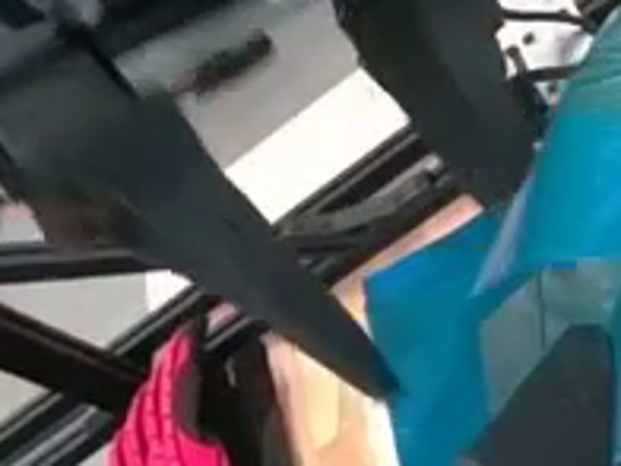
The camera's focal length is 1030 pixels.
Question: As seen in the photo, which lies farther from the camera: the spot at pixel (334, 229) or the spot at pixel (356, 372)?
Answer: the spot at pixel (334, 229)

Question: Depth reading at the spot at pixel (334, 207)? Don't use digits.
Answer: seven hundred ninety millimetres

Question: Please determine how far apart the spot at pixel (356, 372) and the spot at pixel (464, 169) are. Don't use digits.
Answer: fifty-six millimetres

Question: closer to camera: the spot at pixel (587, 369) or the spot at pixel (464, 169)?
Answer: the spot at pixel (587, 369)

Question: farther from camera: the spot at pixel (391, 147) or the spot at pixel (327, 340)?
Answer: the spot at pixel (391, 147)

